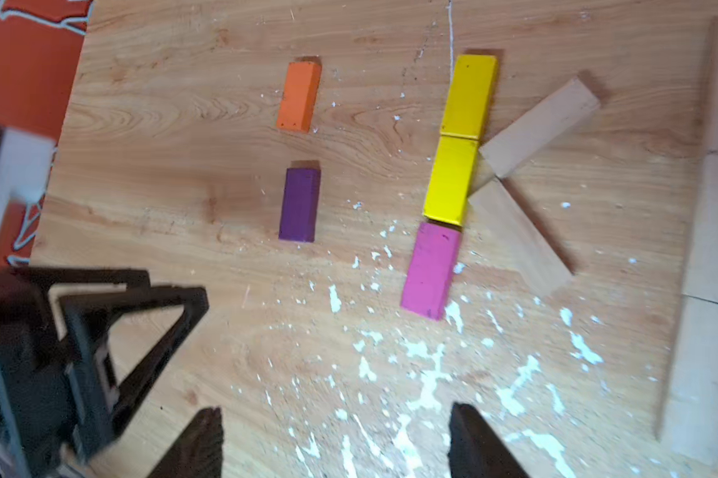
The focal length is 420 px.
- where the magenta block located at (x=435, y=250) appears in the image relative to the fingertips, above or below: above
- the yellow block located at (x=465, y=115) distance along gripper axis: 24 cm
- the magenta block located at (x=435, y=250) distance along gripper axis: 19 cm
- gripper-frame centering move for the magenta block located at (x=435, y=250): 7 cm to the right / 8 cm down
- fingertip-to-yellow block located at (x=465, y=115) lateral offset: 9 cm to the right
